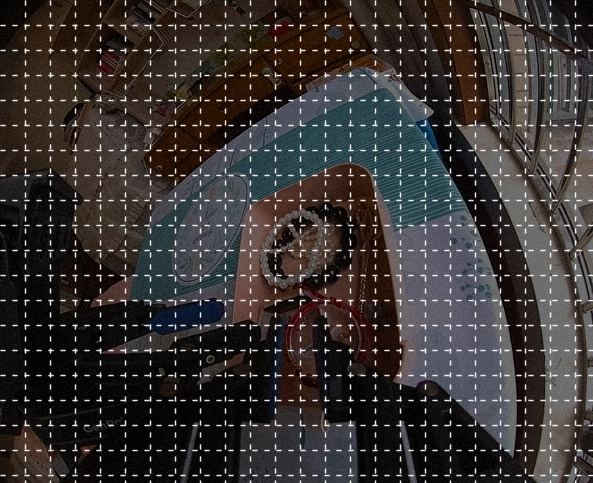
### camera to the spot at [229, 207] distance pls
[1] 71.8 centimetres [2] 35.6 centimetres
2

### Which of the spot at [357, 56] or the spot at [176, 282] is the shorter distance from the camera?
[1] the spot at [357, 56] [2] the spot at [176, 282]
2

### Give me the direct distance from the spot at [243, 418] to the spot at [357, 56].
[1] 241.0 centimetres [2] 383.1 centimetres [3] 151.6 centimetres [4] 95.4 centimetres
4

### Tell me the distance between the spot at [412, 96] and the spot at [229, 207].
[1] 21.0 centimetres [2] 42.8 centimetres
2

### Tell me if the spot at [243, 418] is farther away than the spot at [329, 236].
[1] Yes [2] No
2

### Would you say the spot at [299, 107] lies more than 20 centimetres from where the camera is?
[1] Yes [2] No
1

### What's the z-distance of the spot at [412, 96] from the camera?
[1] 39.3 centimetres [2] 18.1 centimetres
1

